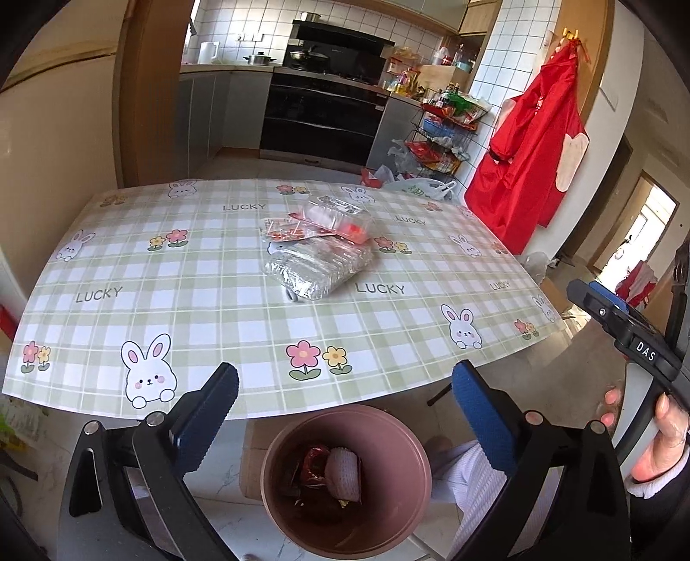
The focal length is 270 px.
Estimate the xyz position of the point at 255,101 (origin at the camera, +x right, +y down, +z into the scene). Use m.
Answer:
(-0.673, -1.416, 1.589)

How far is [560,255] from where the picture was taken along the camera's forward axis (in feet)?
8.398

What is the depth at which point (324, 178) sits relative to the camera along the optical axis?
1.923 metres

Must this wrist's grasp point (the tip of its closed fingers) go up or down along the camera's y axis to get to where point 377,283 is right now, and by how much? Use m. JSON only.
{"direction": "up", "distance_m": 0.040}

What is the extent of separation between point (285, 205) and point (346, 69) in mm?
2136

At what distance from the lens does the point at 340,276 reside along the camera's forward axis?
395 millimetres

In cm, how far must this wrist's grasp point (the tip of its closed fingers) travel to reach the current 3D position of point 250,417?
18.4

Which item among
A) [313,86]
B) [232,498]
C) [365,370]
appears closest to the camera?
[365,370]

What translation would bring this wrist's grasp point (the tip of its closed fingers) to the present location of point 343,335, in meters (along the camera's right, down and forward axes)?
(0.001, 0.031, 0.226)

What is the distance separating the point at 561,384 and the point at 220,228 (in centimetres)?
175.3

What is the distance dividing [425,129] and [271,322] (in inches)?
65.53

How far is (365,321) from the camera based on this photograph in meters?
0.383

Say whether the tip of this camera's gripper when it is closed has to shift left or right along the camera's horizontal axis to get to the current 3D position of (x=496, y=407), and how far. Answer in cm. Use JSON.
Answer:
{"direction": "right", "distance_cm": 5.2}

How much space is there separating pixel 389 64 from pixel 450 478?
280.8 centimetres

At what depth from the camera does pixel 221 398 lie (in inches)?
3.45

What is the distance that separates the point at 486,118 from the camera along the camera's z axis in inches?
49.06

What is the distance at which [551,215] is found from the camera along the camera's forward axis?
82.3 centimetres

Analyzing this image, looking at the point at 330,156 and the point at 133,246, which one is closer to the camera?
the point at 133,246

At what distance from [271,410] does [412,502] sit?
0.958 ft

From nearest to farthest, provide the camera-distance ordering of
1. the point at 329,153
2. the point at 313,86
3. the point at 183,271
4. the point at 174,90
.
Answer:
1. the point at 183,271
2. the point at 174,90
3. the point at 313,86
4. the point at 329,153

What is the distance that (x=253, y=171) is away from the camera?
1.741m

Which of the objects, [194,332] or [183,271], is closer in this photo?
[194,332]

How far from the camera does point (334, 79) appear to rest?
153.8cm

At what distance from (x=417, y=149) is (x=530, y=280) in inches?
50.64

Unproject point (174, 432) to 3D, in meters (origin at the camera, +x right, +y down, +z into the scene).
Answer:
(-0.051, 0.044, 0.060)

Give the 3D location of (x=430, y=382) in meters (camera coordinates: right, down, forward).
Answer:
(0.120, 0.132, 0.334)

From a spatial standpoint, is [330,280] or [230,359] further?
[330,280]
